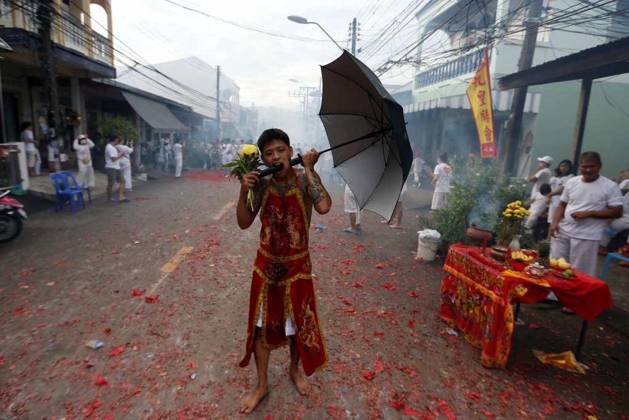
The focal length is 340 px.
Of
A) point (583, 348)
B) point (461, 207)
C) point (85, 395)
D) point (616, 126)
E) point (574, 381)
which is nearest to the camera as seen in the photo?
point (85, 395)

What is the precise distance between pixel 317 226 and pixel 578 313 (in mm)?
6058

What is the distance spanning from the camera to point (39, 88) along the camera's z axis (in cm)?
1485

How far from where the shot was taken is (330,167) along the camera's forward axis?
21203 millimetres

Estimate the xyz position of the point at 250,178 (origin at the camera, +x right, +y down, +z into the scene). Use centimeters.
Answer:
(-44, -22, 234)

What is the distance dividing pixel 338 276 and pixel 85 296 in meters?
3.57

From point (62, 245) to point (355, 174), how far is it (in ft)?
20.4

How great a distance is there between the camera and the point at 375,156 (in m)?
2.85

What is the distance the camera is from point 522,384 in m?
3.25

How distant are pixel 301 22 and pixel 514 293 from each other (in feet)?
52.3

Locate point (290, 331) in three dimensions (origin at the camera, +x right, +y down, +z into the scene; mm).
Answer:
(-186, 958, 2691)

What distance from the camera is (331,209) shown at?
37.2 ft

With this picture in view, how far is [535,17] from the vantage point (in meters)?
11.2

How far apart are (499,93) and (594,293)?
12.4 meters

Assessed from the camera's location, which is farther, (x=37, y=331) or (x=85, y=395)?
(x=37, y=331)

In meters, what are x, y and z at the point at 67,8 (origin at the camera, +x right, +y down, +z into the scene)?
(-10.49, -8.54, 14.53)

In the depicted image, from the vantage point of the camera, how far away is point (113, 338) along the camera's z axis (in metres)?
3.57

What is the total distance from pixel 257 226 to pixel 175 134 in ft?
75.7

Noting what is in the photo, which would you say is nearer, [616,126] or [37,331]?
[37,331]

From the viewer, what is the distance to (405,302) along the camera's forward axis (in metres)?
4.86

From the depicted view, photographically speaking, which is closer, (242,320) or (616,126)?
(242,320)

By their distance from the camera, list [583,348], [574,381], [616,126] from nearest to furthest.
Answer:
1. [574,381]
2. [583,348]
3. [616,126]

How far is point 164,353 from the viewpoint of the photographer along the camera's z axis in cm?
337
